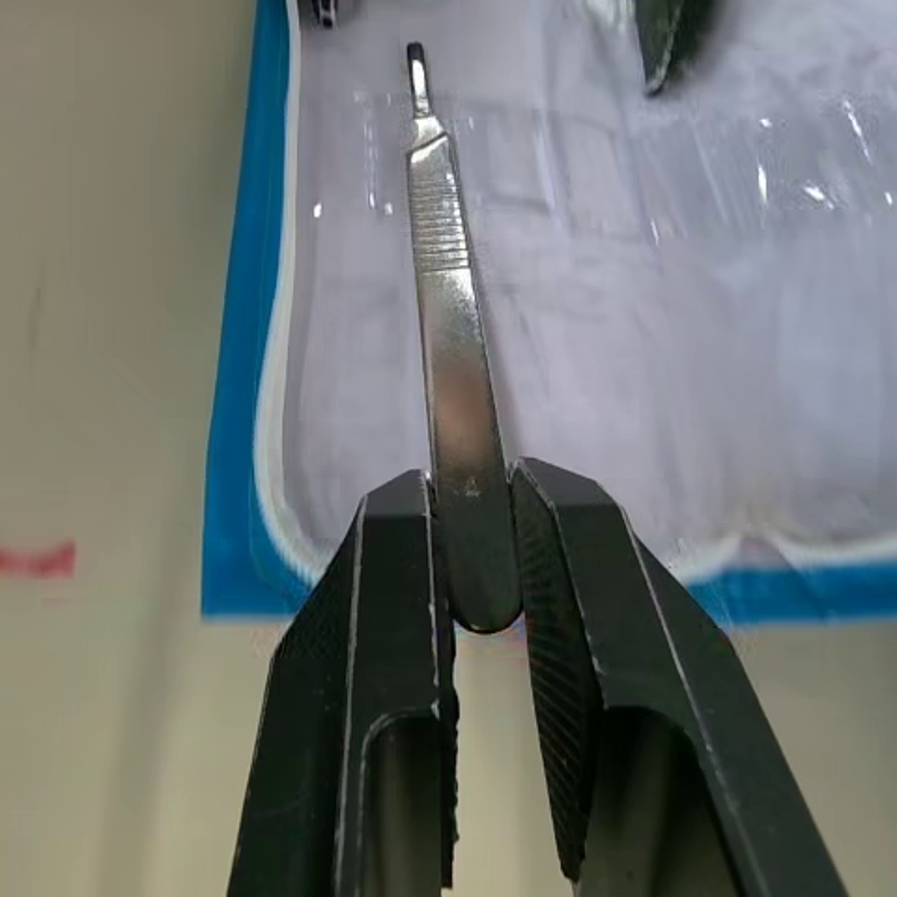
1. Any idea how wide the flat silver instrument is?
About 10 mm.
